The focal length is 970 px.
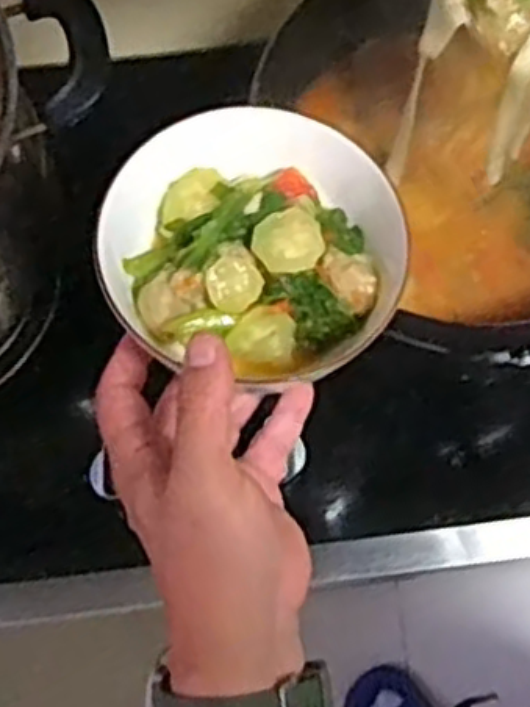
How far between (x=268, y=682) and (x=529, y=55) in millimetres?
306

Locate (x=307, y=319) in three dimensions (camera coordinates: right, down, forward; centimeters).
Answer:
(2.1, -1.6, 46.2)

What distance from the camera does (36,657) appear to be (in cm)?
168.4

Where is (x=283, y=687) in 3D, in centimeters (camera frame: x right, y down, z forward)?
(0.8, 13.5, 39.7)

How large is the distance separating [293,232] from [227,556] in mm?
153

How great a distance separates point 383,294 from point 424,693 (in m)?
1.125

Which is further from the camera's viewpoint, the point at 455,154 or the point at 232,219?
the point at 455,154

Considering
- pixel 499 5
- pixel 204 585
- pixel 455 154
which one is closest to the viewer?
pixel 204 585

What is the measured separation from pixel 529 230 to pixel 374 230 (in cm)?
19.2

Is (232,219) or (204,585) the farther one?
(232,219)

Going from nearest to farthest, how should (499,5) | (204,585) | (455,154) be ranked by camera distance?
1. (204,585)
2. (499,5)
3. (455,154)

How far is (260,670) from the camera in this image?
1.278ft

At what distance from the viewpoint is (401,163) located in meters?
0.614

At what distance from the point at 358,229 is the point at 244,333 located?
0.080m

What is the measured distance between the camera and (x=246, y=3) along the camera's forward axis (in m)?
0.793

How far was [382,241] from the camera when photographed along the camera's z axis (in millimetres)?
464

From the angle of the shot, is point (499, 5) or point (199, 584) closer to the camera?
point (199, 584)

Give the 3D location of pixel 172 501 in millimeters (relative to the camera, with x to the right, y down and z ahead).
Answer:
(-36, 59, 392)

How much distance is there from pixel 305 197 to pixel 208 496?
0.528ft

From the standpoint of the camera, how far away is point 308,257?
0.452m

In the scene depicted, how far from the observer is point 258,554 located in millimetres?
393

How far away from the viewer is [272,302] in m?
0.453

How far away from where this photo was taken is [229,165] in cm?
48.4
